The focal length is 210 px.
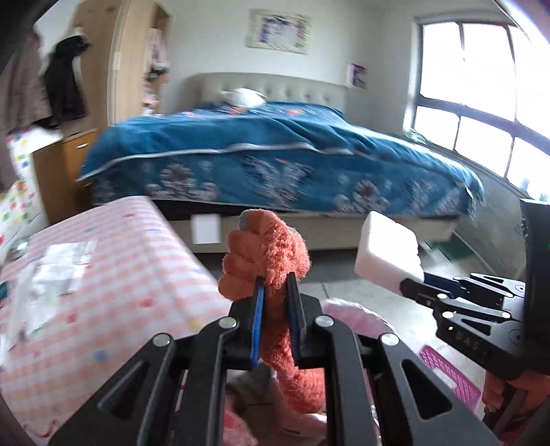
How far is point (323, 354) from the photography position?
6.3 centimetres

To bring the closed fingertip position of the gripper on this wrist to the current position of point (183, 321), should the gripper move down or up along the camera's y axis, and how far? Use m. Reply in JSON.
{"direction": "down", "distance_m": 0.059}

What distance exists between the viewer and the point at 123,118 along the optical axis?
46.95 inches

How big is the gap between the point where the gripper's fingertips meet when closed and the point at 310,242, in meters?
0.670

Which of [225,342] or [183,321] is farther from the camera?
[183,321]

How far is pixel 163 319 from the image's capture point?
0.622ft

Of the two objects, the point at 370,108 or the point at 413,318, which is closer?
the point at 413,318

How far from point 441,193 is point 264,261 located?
3.247ft

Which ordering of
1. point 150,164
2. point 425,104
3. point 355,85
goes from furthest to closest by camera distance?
point 355,85 > point 425,104 > point 150,164

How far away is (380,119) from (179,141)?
265.4 centimetres

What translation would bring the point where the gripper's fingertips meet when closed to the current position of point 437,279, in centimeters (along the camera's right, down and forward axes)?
(14.3, 0.7, 1.1)

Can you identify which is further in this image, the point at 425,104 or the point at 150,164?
the point at 425,104

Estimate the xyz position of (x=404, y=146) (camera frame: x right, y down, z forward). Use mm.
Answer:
(473, -311, 621)

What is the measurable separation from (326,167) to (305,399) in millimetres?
593

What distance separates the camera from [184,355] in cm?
6.1

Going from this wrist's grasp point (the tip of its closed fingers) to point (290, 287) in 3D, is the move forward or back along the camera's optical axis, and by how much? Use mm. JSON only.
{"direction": "back", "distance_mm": 33}

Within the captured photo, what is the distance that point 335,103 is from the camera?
2.211m

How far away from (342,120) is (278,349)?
230.4 cm

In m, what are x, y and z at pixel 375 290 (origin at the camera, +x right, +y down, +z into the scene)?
(0.432, 0.252, 0.812)

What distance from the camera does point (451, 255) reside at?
108.9 centimetres

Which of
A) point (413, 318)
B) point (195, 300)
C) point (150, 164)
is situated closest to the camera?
point (195, 300)

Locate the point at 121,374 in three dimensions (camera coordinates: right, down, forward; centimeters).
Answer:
(-4.7, 4.4, 4.1)

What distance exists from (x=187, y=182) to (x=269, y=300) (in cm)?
54.3

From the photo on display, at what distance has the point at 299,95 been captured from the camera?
210.3 cm

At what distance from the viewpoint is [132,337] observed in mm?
161

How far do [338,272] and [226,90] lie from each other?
7.201 ft

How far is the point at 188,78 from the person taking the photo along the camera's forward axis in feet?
6.094
